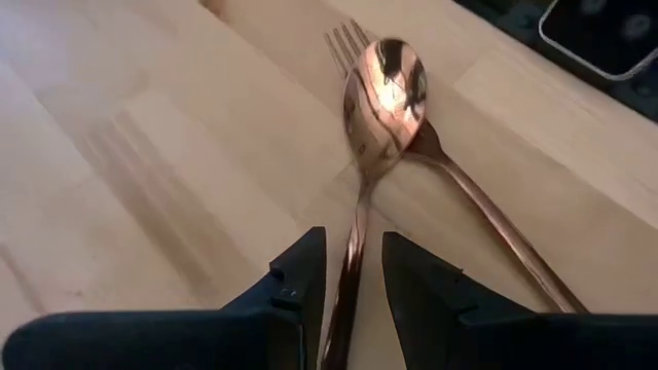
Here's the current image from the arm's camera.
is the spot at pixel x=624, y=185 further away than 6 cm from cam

Yes.

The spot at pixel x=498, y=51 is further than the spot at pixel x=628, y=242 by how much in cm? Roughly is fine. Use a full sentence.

The range offset of the spot at pixel x=498, y=51 beyond the spot at pixel x=628, y=242 is 3 cm.

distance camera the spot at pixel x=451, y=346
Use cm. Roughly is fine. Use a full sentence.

Measured from the camera, the spot at pixel x=451, y=346 is 6 cm away.

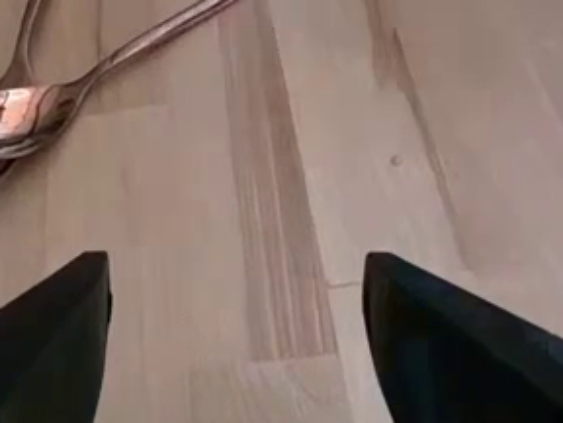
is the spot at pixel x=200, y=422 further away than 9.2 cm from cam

Yes.

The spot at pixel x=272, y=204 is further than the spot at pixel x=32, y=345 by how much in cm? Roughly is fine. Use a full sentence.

The range offset of the spot at pixel x=272, y=204 beyond the spot at pixel x=32, y=345 is 15 cm.

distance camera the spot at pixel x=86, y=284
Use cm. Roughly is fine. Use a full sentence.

Measured from the camera, the spot at pixel x=86, y=284 is 9 cm away.

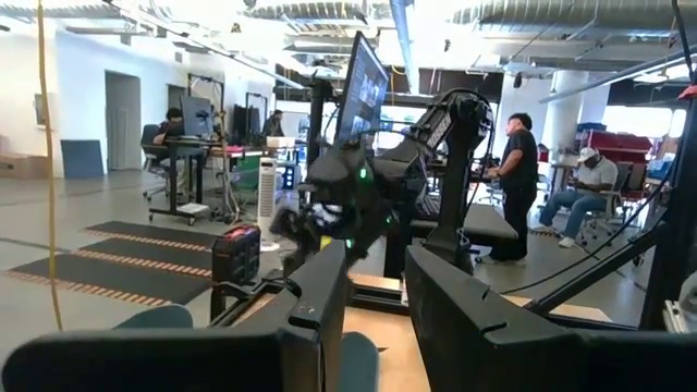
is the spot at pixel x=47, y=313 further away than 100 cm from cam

Yes.

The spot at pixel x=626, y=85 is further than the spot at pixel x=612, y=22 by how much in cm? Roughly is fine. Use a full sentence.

The range offset of the spot at pixel x=626, y=85 beyond the spot at pixel x=612, y=22 is 114 cm.

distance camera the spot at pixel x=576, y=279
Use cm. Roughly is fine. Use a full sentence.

Measured from the camera, the spot at pixel x=576, y=279 is 63 cm away.

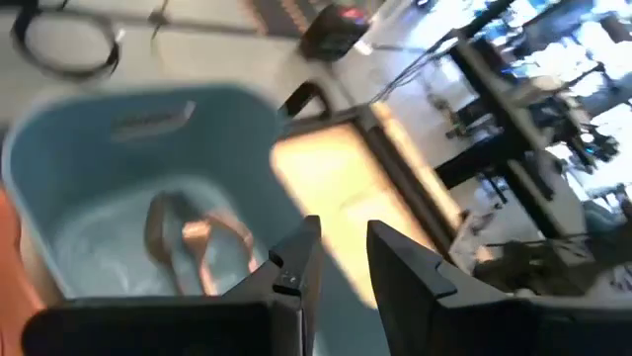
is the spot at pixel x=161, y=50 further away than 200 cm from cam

No.

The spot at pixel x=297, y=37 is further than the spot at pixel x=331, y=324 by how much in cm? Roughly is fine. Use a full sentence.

The range offset of the spot at pixel x=297, y=37 beyond the spot at pixel x=331, y=324 is 216 cm.

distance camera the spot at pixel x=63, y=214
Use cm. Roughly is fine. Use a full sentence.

Measured from the camera, the spot at pixel x=63, y=214 is 22 cm away.

